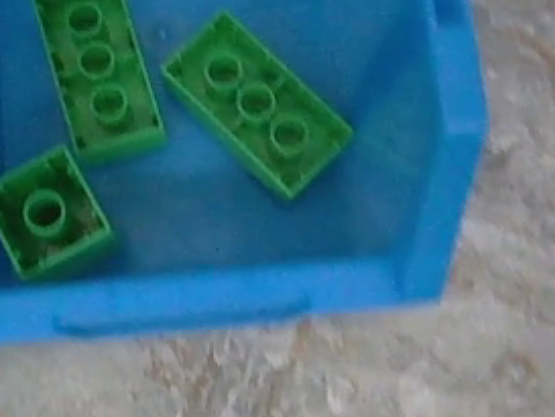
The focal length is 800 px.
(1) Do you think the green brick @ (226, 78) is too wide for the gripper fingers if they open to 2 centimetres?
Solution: Yes
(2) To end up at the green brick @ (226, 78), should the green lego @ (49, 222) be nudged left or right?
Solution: Right
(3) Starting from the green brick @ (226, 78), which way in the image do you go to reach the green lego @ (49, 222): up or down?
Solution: Down
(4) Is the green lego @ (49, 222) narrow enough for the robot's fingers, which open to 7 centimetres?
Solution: Yes
